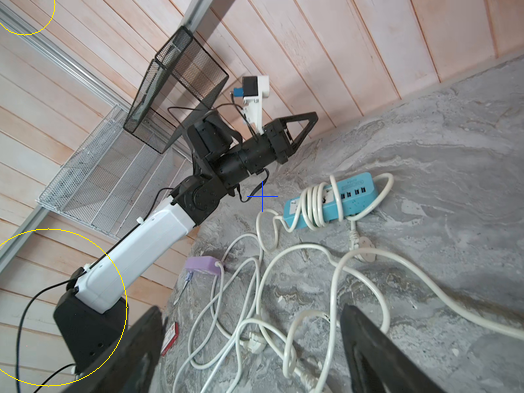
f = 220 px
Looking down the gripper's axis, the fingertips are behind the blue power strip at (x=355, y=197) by 244 mm.
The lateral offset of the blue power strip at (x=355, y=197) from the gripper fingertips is 155 mm to the right.
